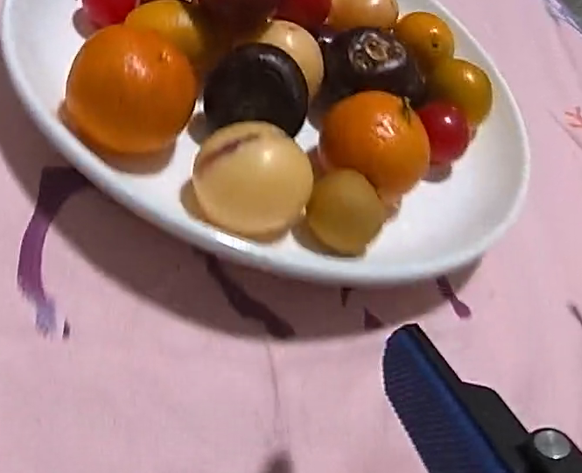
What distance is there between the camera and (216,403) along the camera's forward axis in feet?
0.53

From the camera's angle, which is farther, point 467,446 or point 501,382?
point 501,382

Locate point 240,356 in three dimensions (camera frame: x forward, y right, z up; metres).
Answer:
(0.173, -0.016, -0.039)

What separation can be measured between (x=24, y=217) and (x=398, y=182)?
13.8cm

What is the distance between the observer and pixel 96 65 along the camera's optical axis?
0.16 metres

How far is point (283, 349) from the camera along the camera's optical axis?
0.589 ft

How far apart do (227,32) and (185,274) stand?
102mm

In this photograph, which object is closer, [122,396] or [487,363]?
[122,396]

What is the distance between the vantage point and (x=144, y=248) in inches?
7.13

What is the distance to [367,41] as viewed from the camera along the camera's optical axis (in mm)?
223

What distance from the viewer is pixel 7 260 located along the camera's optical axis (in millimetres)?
158

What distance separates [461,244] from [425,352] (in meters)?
0.10

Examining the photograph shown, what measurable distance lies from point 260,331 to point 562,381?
14.4 cm

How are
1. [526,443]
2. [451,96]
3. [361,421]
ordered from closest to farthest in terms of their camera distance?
[526,443]
[361,421]
[451,96]

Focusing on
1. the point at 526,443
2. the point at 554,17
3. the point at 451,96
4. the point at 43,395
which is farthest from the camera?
the point at 554,17

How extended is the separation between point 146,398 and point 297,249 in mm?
75

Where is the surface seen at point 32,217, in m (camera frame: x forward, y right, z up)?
(0.169, -0.088, 0.006)

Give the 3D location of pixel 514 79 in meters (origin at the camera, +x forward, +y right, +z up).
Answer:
(0.363, 0.170, 0.108)

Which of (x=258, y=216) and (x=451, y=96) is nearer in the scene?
(x=258, y=216)

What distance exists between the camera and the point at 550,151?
318 mm

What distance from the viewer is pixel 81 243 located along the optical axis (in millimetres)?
172

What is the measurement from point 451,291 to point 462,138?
0.07 metres

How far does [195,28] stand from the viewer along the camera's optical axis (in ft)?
0.67
